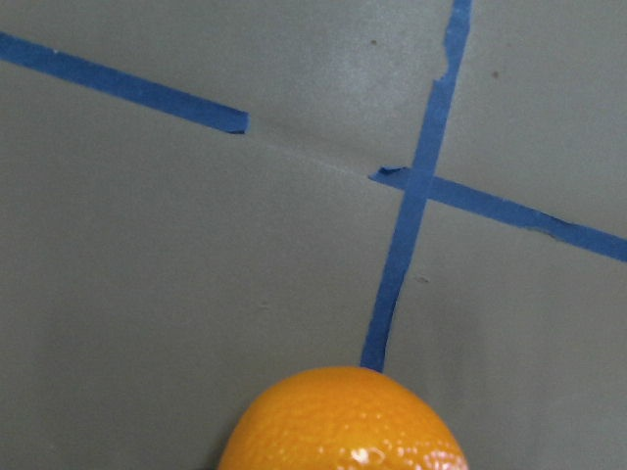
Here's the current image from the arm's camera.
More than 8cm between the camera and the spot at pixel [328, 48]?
Yes.
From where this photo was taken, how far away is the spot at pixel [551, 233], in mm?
189mm.
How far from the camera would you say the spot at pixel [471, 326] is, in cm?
17.9cm.
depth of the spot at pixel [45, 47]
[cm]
16.4cm.
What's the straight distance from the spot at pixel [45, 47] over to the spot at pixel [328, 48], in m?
0.105m.
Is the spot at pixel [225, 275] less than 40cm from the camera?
Yes.
